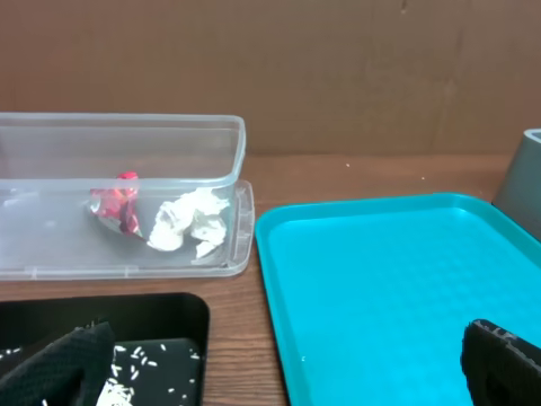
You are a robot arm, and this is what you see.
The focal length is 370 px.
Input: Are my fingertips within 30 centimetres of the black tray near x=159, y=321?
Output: Yes.
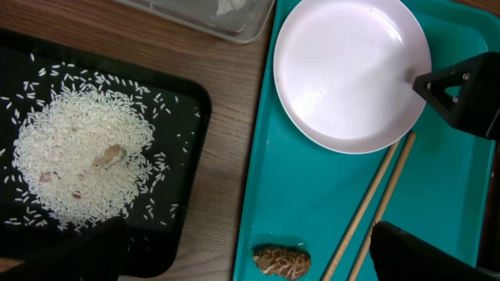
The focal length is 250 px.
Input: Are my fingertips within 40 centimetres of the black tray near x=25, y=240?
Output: Yes.
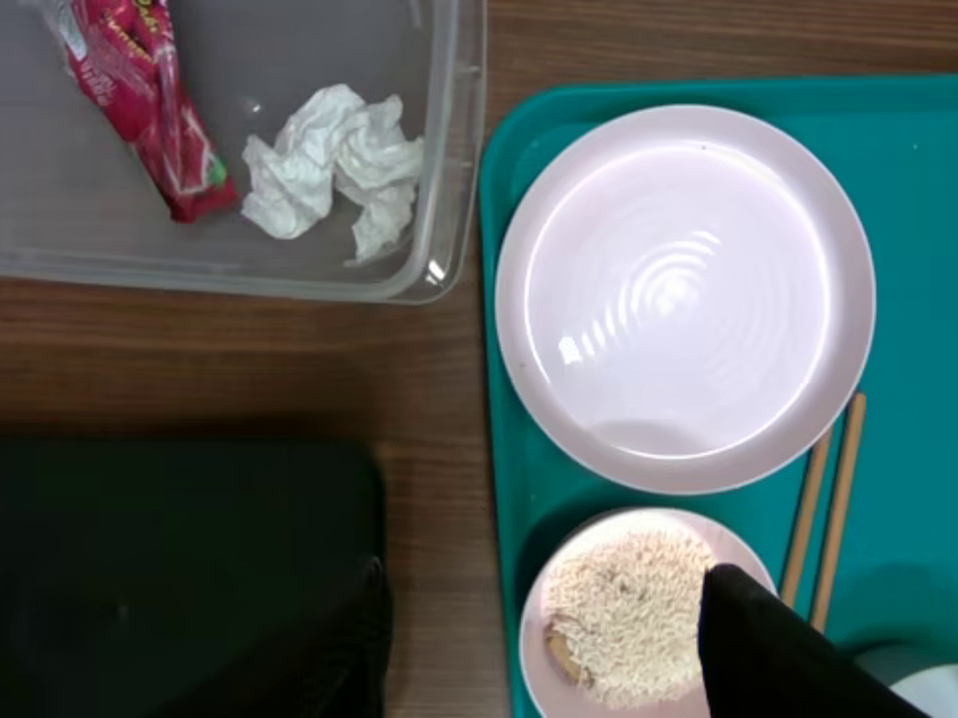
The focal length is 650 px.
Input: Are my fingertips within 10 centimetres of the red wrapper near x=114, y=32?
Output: No.
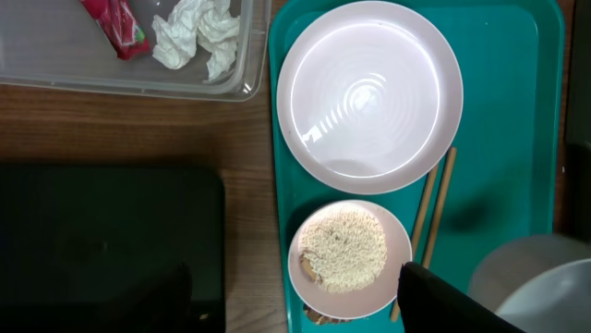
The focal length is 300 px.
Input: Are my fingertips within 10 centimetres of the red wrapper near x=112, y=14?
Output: No.
